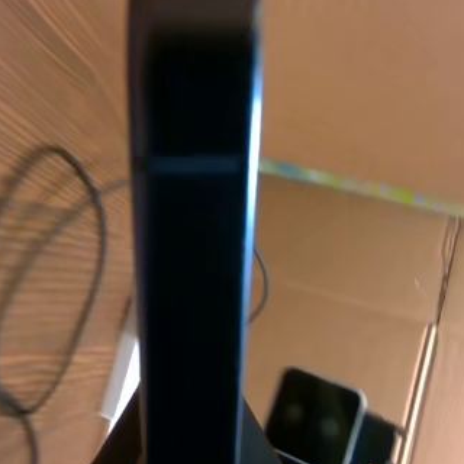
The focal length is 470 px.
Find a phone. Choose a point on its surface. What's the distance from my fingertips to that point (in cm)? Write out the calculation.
Where the fingertips would meet: pixel (190, 399), depth ≈ 9.5 cm
Phone: pixel (316, 422), depth ≈ 22.5 cm
Forward = object depth − fingertip depth = 22.5 − 9.5 = 13.0 cm
Right of the fingertips ≈ 5.9 cm
Down from the fingertips ≈ 5.7 cm
Total distance = √(forward² + right² + down²) = √(13.0² + 5.9² + 5.7²) = 15.4 cm
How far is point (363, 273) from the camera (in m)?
0.943
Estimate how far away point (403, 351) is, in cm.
90.3
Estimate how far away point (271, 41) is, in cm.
54.7
